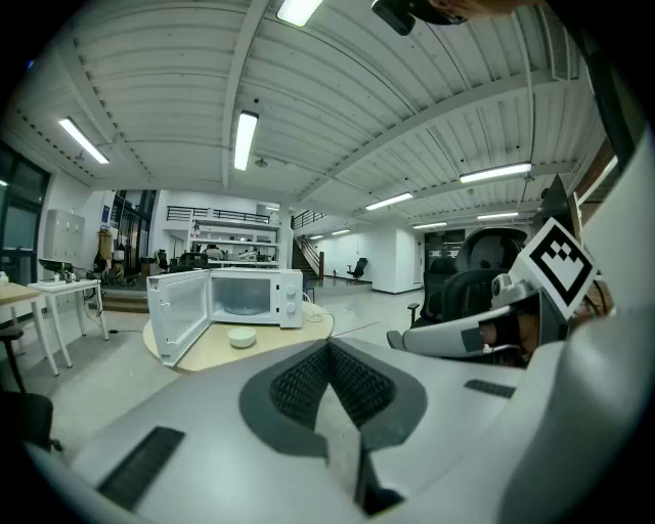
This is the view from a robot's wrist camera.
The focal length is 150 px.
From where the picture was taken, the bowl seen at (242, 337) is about 1.6 feet away.
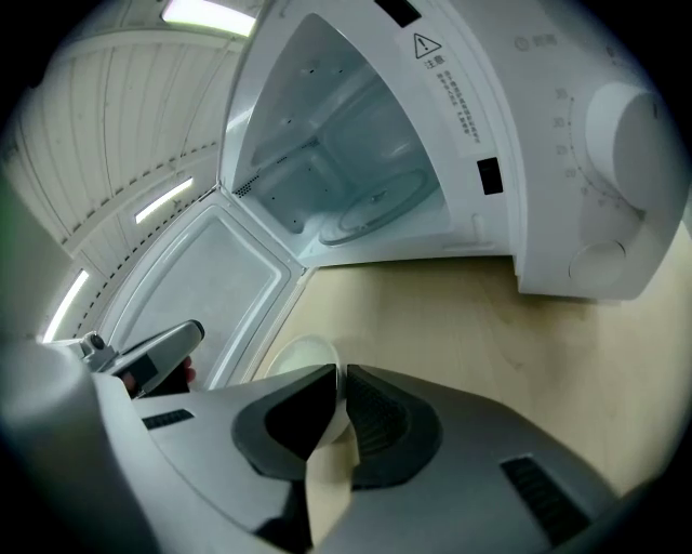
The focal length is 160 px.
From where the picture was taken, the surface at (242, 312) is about 0.9 feet away.
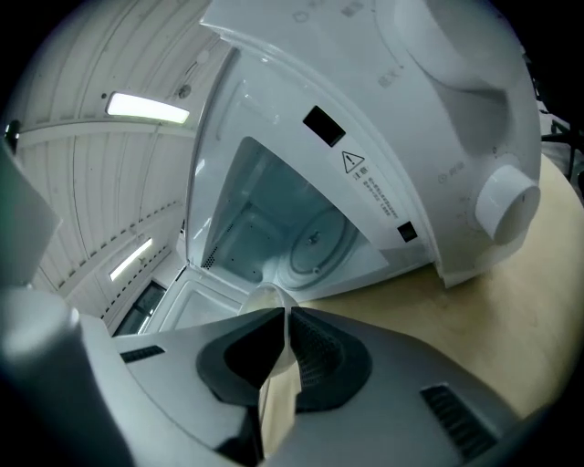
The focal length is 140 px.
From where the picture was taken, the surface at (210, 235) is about 0.6 feet away.
